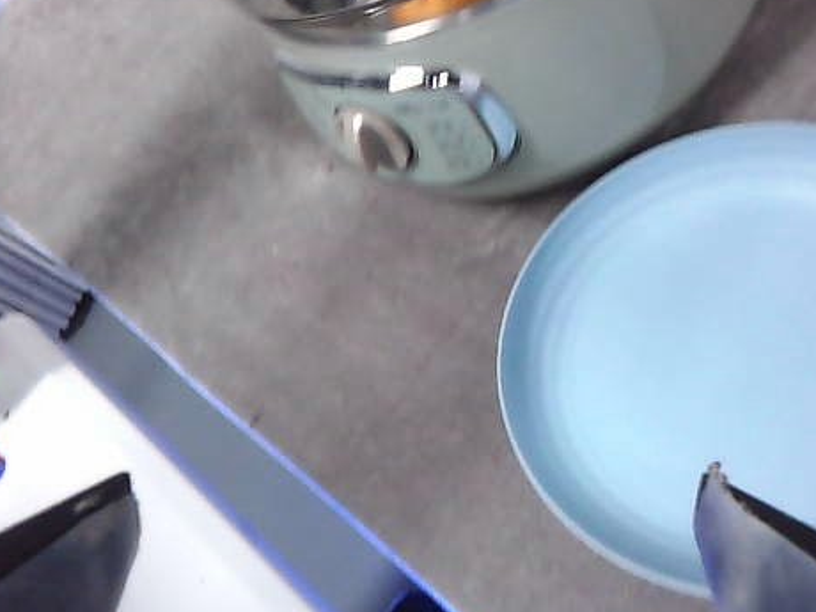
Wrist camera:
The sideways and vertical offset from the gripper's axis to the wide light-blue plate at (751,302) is 144 millimetres right and 38 millimetres down.
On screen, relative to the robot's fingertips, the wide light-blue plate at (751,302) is higher.
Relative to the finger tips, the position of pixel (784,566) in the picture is lower.
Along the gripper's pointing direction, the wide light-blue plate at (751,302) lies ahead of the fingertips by 214 millimetres.
